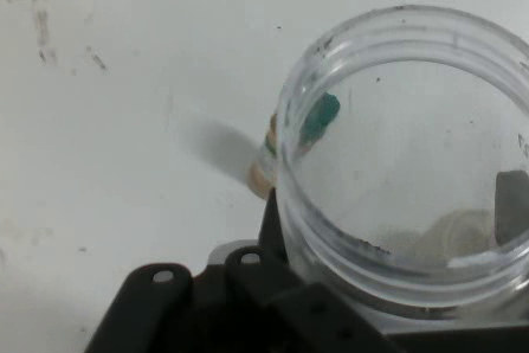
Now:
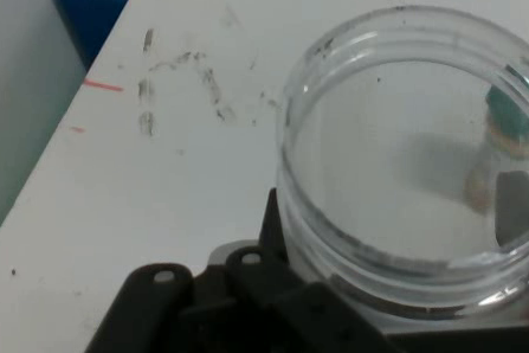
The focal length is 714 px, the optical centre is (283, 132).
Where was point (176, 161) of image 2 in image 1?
out of view
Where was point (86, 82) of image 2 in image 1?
out of view
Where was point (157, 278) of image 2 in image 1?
on the gripper
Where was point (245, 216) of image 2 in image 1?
[39, 154]
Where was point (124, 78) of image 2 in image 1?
out of view
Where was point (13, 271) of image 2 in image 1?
out of view
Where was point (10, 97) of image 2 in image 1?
out of view
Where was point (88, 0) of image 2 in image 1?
out of view
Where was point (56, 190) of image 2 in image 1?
out of view
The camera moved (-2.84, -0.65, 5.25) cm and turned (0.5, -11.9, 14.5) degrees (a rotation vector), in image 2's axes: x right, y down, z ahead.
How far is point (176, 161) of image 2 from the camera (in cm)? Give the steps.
Same point in image 1: out of view, so can't triangulate
Depth ≈ 48.2 cm
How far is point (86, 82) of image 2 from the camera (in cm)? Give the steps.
Same point in image 1: out of view, so can't triangulate
Depth ≈ 52.6 cm
